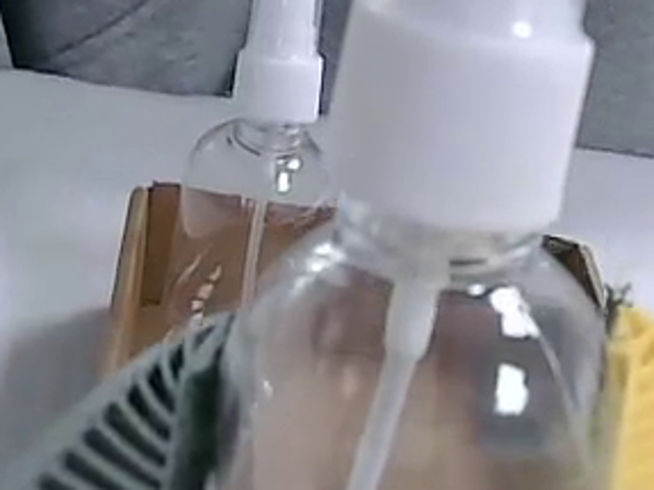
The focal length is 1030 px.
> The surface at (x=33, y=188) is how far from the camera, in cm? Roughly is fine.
43cm
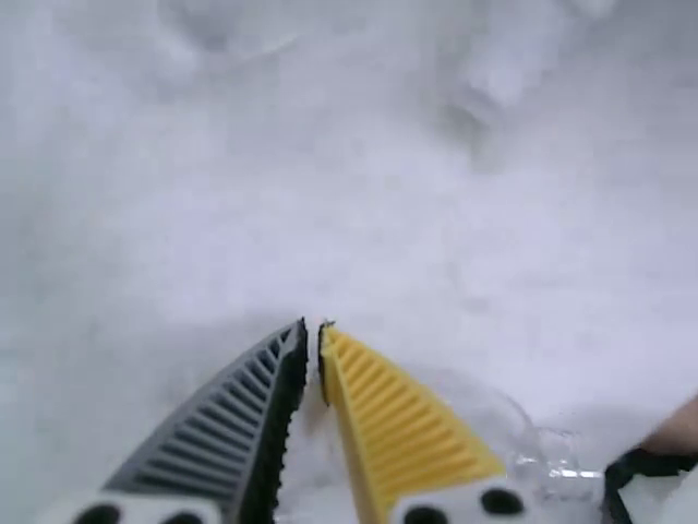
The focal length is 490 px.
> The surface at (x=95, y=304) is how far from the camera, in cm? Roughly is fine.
14cm
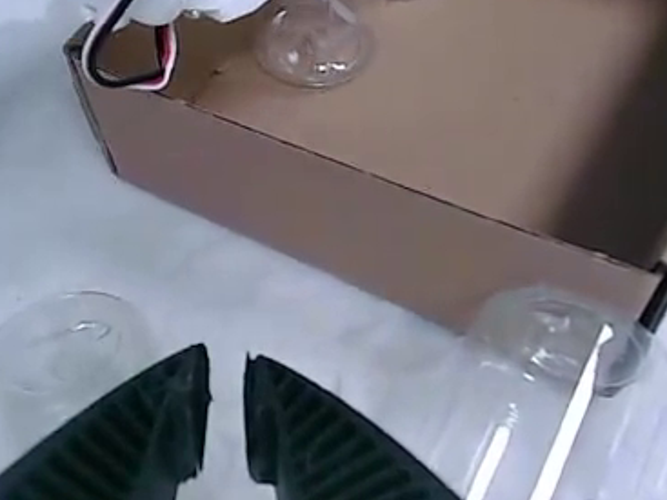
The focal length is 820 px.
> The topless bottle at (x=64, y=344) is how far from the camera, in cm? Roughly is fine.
22cm
